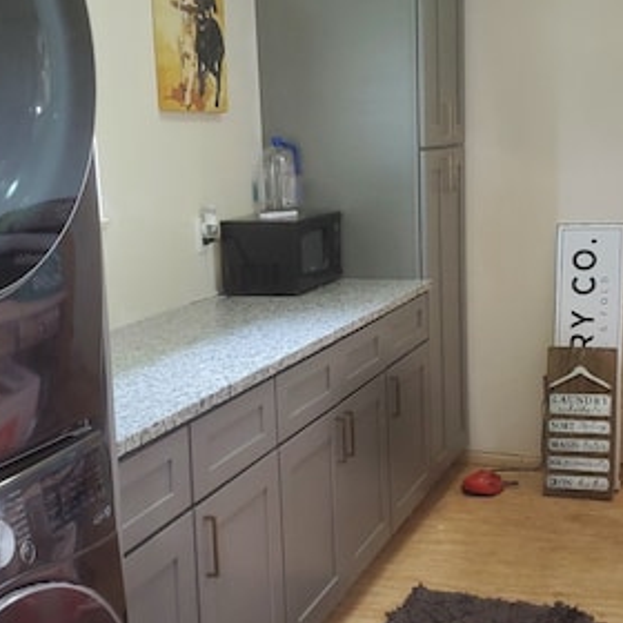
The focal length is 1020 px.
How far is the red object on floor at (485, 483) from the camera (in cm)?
391.1
